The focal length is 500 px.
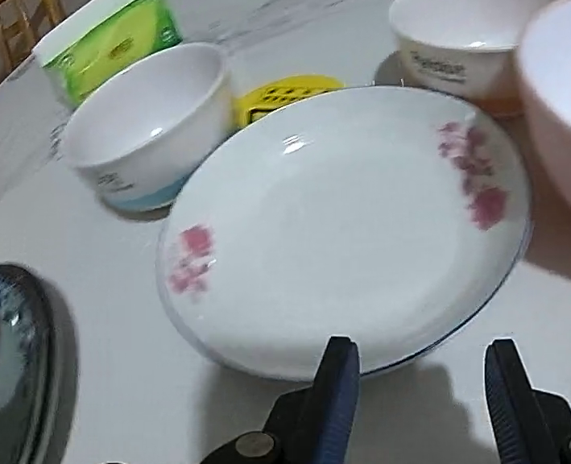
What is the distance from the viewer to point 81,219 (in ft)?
1.091

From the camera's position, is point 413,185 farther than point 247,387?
Yes

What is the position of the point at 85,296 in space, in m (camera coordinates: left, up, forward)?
(0.121, -0.038, 0.277)

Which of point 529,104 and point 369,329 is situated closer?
point 529,104

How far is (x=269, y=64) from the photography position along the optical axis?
0.389 m

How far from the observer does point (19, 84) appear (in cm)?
63.7

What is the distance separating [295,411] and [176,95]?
27.6cm

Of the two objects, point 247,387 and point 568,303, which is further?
point 247,387

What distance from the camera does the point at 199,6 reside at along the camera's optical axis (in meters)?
0.564

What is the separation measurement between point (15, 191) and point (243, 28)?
0.267 metres

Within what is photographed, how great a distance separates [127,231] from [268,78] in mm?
162

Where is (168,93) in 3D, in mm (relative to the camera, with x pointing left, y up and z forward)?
(84, 92, 326)

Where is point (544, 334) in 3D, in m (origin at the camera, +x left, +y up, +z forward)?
(-0.099, -0.042, 0.172)

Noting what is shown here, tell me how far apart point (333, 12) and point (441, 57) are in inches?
9.42

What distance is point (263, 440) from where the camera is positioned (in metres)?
0.082

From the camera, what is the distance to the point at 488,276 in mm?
181

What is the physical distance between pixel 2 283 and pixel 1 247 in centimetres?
9.0

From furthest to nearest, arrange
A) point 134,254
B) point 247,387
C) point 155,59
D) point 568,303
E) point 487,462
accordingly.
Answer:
1. point 155,59
2. point 134,254
3. point 247,387
4. point 568,303
5. point 487,462

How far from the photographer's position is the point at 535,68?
0.547 feet

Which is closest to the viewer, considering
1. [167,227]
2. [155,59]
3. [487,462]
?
[487,462]

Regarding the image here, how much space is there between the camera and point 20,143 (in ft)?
1.559

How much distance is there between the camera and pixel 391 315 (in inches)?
7.96

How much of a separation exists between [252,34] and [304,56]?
3.69 inches
